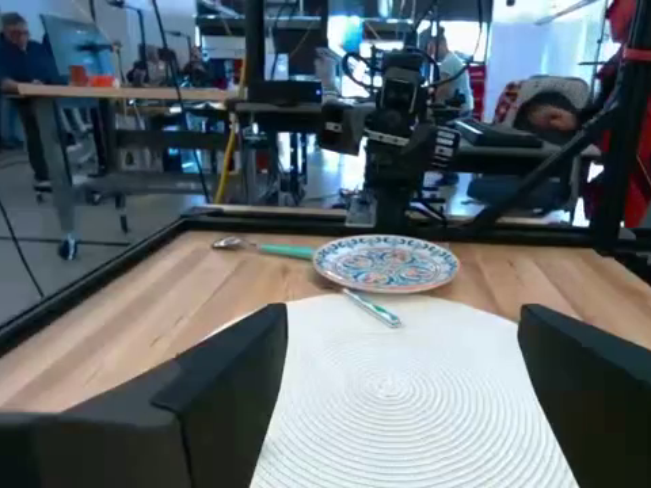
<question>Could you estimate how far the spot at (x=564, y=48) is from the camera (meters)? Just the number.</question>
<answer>3.72</answer>
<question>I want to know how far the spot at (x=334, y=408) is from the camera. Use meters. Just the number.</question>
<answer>0.34</answer>
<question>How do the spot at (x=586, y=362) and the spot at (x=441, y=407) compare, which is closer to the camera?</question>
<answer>spot at (x=586, y=362)</answer>
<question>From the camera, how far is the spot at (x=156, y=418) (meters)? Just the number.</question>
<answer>0.06</answer>
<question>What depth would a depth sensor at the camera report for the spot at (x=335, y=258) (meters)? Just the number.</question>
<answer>0.65</answer>
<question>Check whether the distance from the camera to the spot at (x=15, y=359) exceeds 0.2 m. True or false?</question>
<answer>true</answer>
